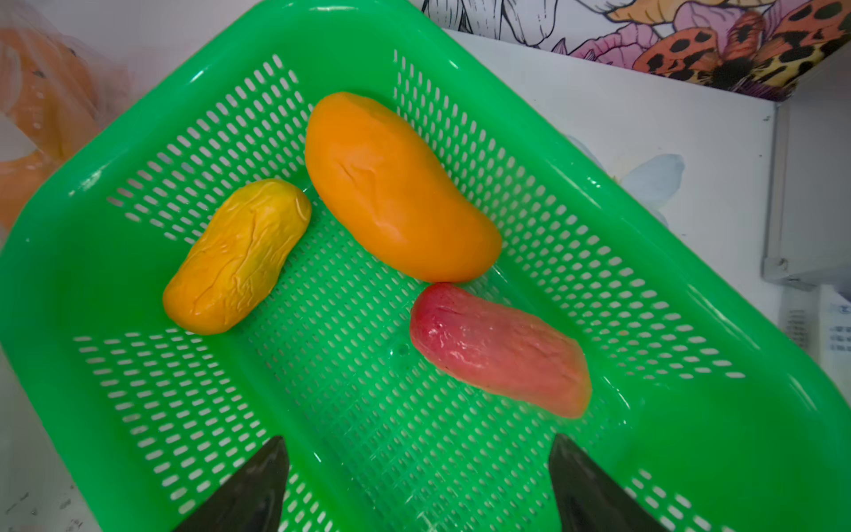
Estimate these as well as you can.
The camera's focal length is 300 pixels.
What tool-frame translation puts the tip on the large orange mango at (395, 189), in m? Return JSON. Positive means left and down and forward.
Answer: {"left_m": 0.015, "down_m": -0.052, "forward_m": 0.120}
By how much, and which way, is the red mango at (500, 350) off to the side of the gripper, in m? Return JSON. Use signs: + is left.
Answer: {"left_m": -0.047}
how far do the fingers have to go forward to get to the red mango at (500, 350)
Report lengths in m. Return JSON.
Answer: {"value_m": 0.075}
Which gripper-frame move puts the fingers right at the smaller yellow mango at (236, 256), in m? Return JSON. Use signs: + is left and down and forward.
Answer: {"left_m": 0.122, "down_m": -0.011, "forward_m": 0.120}
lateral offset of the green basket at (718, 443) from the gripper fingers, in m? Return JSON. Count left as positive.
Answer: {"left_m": -0.153}
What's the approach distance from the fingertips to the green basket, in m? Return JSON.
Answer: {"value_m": 0.039}
